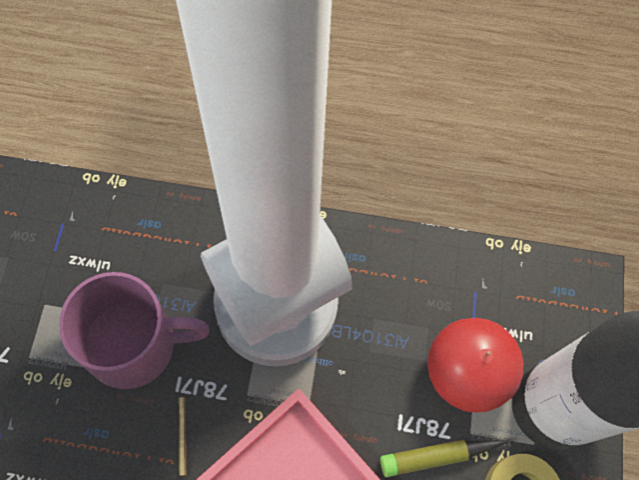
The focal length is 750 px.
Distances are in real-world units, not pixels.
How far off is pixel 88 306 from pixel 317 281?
0.220 m

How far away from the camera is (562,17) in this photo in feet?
6.190

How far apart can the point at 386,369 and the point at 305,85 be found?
41.2 cm

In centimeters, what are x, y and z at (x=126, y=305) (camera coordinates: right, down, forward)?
(-18.2, 6.2, 70.6)

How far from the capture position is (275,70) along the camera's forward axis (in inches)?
12.65

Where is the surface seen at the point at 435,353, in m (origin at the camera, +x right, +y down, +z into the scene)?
(0.100, 0.098, 0.656)

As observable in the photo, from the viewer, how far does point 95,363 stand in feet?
2.246

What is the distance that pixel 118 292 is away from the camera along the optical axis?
26.61 inches

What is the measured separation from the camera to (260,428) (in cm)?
66.1

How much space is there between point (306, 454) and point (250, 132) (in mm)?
388

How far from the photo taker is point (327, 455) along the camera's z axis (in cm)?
66.8

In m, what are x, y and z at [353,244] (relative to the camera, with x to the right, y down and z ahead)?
(0.034, 0.004, 0.745)

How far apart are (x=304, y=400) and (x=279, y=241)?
0.236m

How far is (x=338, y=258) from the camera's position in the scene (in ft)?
1.937

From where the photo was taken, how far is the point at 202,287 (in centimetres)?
72.1

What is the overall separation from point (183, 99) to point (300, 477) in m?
1.247

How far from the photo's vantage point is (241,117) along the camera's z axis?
0.353 metres
